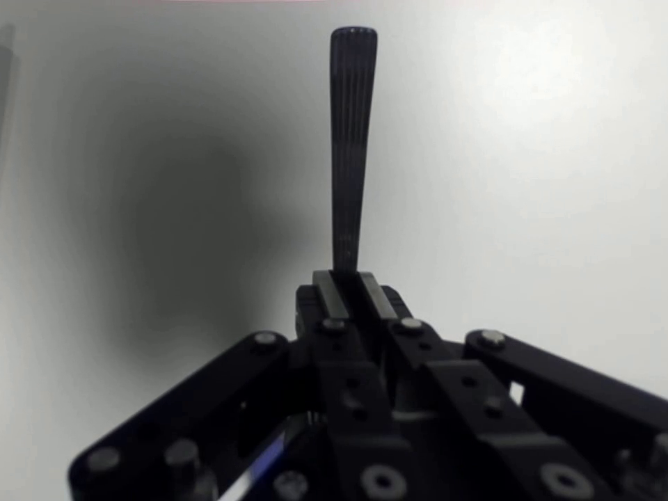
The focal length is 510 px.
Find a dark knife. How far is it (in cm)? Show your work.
Position in the image: (354, 40)
Endpoints: (343, 270), (354, 27)
Span in pixels = sqrt((354 - 343)**2 + (270 - 27)**2) = 243 px
Physical span ~ 7.8 cm
Depth = focal length * physical span / span in pixels = 510 * 7.8 / 243 = 16.4 cm
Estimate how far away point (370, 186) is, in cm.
32.9
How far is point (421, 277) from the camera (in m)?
0.340
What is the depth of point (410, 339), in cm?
12.4
